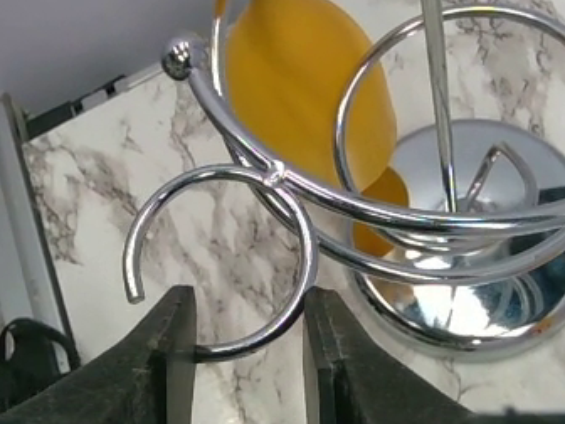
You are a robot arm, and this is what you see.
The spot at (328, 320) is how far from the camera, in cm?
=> 12 centimetres.
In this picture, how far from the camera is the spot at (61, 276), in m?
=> 0.45 metres.
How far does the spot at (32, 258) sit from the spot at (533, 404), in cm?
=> 34 centimetres.
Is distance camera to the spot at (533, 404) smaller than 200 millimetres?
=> No.
